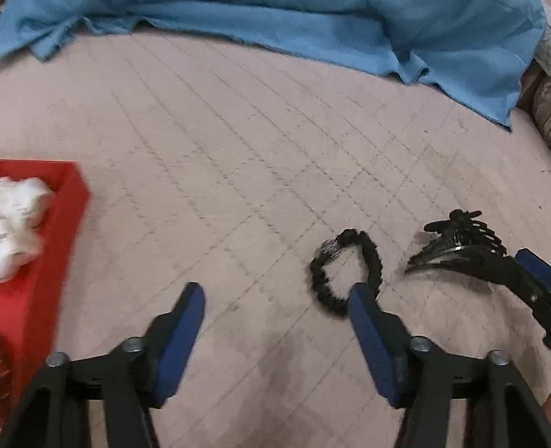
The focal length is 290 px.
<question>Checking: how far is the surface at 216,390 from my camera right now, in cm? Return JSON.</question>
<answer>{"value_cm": 13.4}</answer>
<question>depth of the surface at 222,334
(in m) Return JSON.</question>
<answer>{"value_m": 0.151}</answer>
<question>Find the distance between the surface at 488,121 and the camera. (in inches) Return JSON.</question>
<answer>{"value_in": 13.4}</answer>
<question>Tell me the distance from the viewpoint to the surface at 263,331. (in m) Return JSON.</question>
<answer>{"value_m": 0.156}</answer>
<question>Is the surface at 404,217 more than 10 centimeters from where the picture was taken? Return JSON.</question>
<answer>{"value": true}</answer>
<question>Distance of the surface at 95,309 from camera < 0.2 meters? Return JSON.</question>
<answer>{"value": true}</answer>
